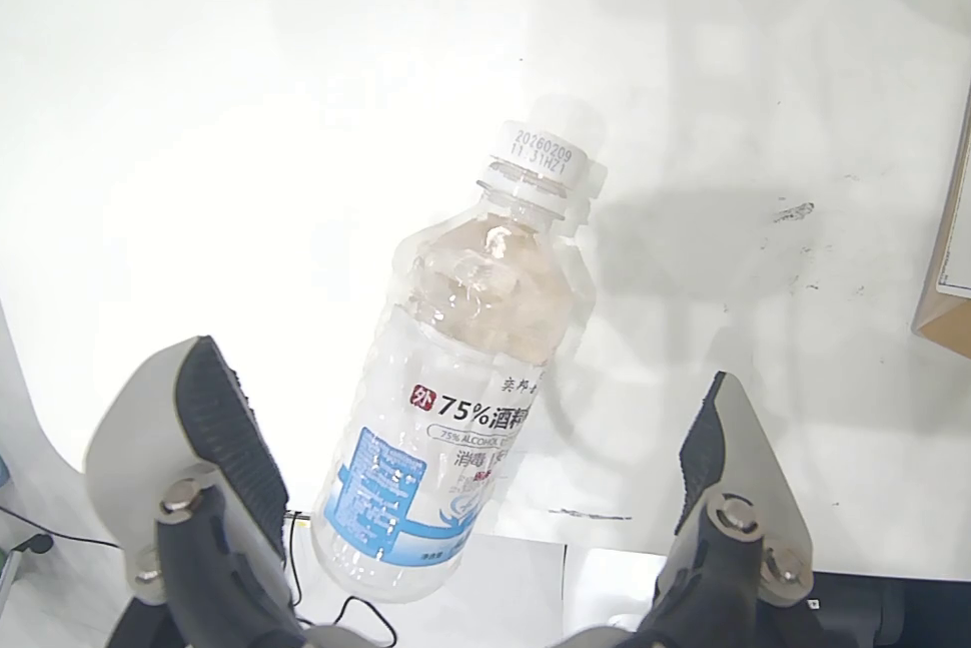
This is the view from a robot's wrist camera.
The span of the bottle along its longest direction is 172 mm.
The width of the white cap is 28 mm.
The true width of the bottle is 56 mm.
Looking through the camera, the white cap is about 140 mm away.
In reality, the printed label at (440,414) is 53 mm wide.
The Euclidean distance from the white cap at (552,167) to the bottle at (475,317) measures 49 mm.
